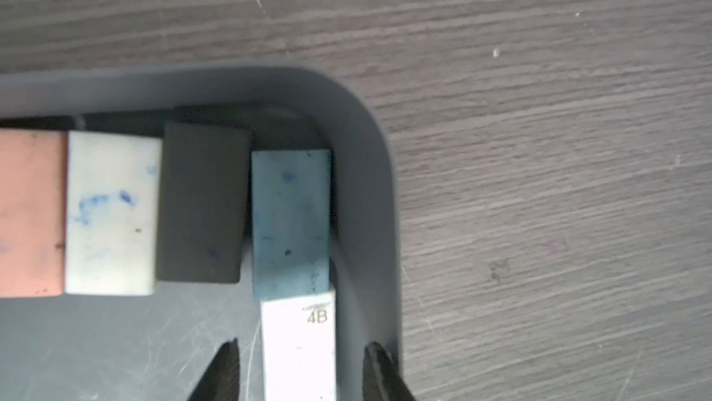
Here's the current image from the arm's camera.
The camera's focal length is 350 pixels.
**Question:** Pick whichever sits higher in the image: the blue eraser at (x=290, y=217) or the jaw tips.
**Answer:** The blue eraser at (x=290, y=217).

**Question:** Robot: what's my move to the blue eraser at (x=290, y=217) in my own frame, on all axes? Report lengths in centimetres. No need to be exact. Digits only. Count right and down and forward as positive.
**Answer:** (-1, -2, +3)

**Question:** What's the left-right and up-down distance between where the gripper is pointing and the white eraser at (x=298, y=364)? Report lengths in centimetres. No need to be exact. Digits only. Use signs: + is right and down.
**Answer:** (+0, +2)

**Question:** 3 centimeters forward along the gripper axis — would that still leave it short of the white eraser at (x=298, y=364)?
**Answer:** No.

